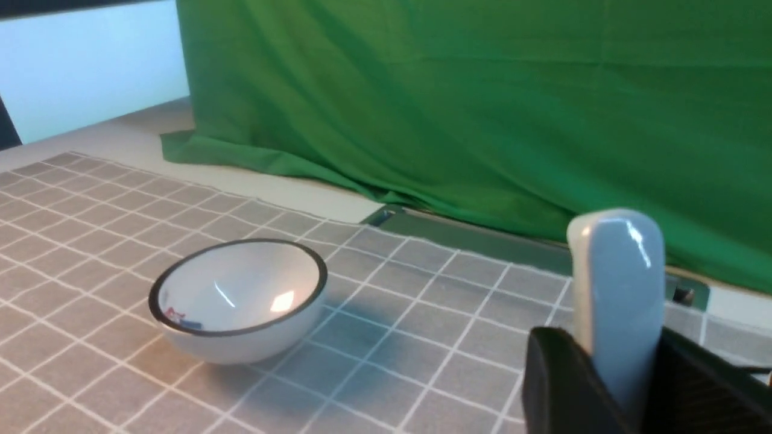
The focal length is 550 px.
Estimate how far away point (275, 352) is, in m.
0.334
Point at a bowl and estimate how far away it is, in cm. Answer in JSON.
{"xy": [237, 299], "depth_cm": 38.7}
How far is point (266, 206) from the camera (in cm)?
57.5
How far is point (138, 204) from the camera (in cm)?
58.8
